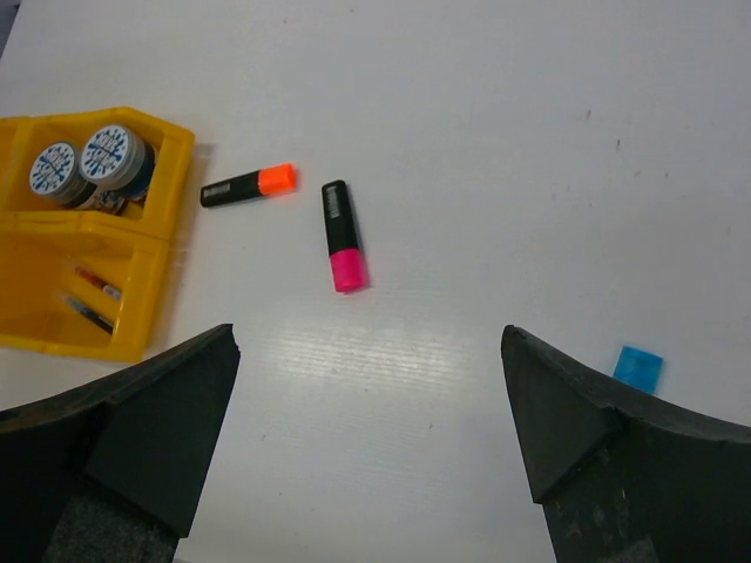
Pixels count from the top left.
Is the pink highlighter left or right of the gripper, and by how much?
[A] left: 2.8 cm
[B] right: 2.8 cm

[A]

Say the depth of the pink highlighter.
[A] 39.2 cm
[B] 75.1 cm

[A]

